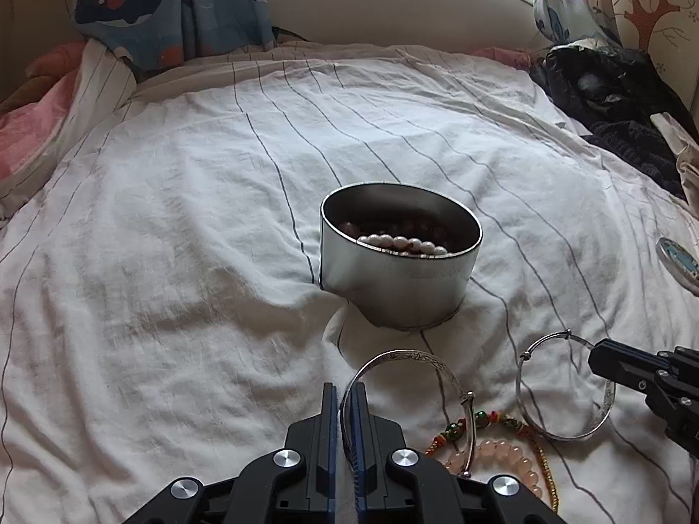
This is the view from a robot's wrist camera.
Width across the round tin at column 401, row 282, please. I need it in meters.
Roughly 0.086 meters.

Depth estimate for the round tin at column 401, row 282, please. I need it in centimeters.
Roughly 16.5 centimeters.

